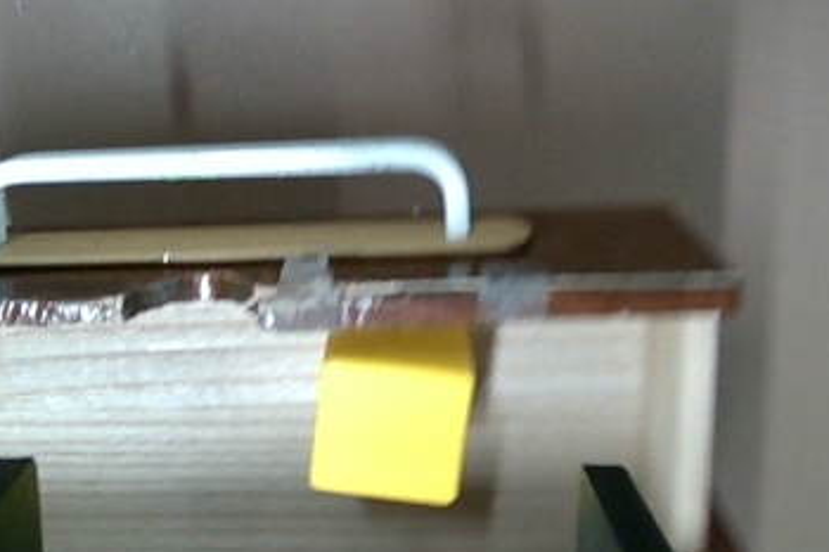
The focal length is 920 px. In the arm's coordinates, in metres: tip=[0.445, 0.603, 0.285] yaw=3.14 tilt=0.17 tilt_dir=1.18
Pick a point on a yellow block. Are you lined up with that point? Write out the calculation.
Yellow block: at (396, 387)
Going straight down, the gripper lands at: (388, 109)
Gap right in the image ≈ 0.010 m
Gap up in the image ≈ -0.055 m
Image right, in the arm's axes = (cos(yaw), sin(yaw)) = (cos(3.14), sin(3.14)) = (-1.000, 0.002)
Image up, in the arm's axes = (-sin(yaw), cos(yaw)) = (-0.002, -1.000)
Move = gap right × image right + gap up × image up = 0.010 × (-1.000, 0.002) + (-0.055) × (-0.002, -1.000) = (-0.010, 0.055) m
New position = tip + move = (0.445, 0.603) + (-0.010, 0.055) = (0.435, 0.658) m
Length of the move = √((-0.010)² + 0.055²) = 0.056 m
Lined up (within 0.02 m)? 0.056 ≥ 0.02, so no
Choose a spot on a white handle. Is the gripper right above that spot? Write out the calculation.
White handle: at (358, 155)
Going straight down, the gripper lands at: (388, 109)
Gap right in the image ≈ -0.002 m
Gap up in the image ≈ 0.021 m, ignoring height (the point only appears below the landing spot because of the viewpoint)
Image right, in the arm's axes = (cos(yaw), sin(yaw)) = (cos(3.14), sin(3.14)) = (-1.000, 0.002)
Image up, in the arm's axes = (-sin(yaw), cos(yaw)) = (-0.002, -1.000)
Move = gap right × image right + gap up × image up = -0.002 × (-1.000, 0.002) + 0.021 × (-0.002, -1.000) = (0.002, -0.021) m
New position = tip + move = (0.445, 0.603) + (0.002, -0.021) = (0.447, 0.582) m
Length of the move = √(0.002² + (-0.021)²) = 0.021 m
Lined up (within 0.02 m)? 0.021 ≥ 0.02, so no
